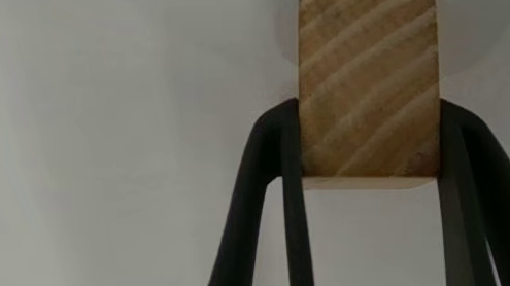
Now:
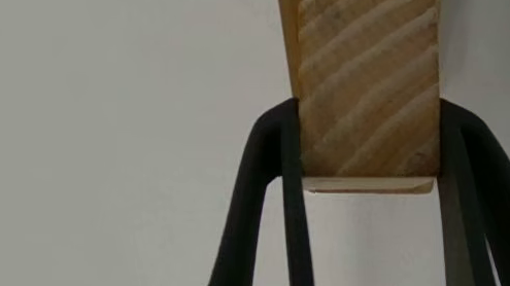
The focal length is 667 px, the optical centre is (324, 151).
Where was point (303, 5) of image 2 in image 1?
moved
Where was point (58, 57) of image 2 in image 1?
out of view
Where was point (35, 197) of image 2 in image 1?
out of view
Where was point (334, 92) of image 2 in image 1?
moved
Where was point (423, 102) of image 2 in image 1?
moved
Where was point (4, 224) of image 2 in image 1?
out of view
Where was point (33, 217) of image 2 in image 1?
out of view
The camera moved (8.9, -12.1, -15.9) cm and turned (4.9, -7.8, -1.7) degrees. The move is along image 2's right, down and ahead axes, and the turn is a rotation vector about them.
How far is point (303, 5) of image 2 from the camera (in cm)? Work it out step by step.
In image 1: it moved, so can't triangulate
Estimated depth ≈ 11.5 cm
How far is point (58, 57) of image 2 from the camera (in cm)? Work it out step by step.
In image 1: out of view, so can't triangulate
Estimated depth ≈ 19.7 cm
